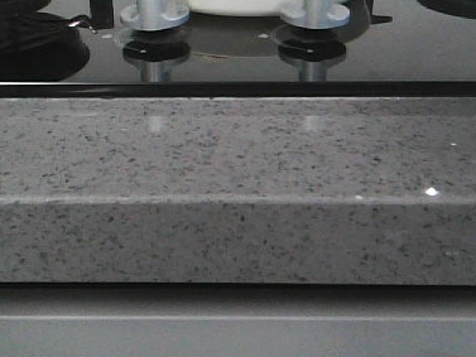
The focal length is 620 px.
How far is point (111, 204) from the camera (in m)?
0.23
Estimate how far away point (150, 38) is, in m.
0.36
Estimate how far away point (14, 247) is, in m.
0.24
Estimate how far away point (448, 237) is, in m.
0.24
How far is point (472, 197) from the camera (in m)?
0.23
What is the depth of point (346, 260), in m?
0.24
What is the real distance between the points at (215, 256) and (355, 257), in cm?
5.4
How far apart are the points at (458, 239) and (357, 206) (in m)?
0.04
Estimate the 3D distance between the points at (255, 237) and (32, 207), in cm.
8.5
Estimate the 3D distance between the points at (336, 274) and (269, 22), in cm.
19.3
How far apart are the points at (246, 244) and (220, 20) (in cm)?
19.3
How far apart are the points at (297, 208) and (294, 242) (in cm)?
1.5
